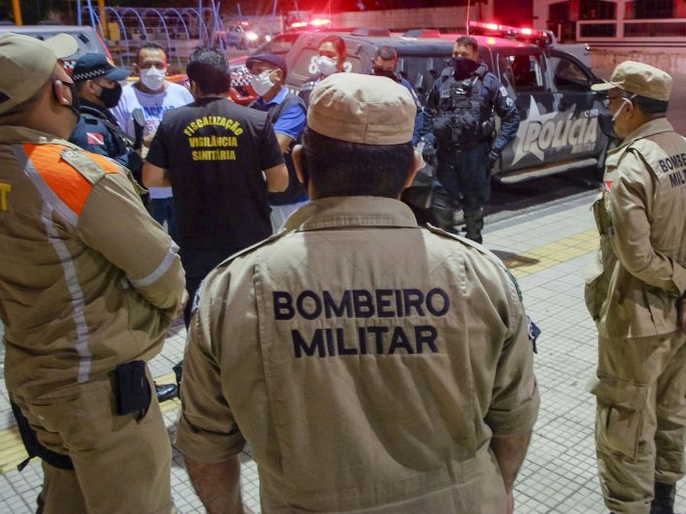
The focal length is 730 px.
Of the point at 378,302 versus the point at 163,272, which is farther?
the point at 163,272

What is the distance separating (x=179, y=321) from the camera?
5.24 m

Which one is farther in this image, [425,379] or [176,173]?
[176,173]

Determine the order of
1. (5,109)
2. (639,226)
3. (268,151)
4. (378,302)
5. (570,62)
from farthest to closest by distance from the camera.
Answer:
(570,62) → (268,151) → (639,226) → (5,109) → (378,302)

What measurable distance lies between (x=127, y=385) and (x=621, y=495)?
191 centimetres

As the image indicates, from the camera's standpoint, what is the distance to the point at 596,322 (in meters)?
3.03

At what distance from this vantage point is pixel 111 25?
20612 millimetres

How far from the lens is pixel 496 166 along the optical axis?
8.20 m

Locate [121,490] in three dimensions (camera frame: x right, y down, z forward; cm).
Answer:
(-70, 73, 231)

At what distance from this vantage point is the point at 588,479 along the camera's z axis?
3.32 meters

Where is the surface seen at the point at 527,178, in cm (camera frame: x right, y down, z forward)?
(217, -92, 861)

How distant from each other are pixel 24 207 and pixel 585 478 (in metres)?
2.62

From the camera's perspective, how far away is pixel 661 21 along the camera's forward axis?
94.8 ft

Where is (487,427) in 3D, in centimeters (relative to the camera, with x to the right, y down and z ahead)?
(32, 38, 162)

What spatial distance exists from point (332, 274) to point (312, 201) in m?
0.19

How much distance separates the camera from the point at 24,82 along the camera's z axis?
7.13 ft

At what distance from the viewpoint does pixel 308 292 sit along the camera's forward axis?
1477 mm

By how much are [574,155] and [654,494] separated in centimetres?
688

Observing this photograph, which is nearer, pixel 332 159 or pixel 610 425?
pixel 332 159

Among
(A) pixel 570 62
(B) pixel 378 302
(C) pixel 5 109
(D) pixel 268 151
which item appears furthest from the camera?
(A) pixel 570 62

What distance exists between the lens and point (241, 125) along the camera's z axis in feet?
11.7

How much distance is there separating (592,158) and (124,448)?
857cm

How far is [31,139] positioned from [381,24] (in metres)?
36.6
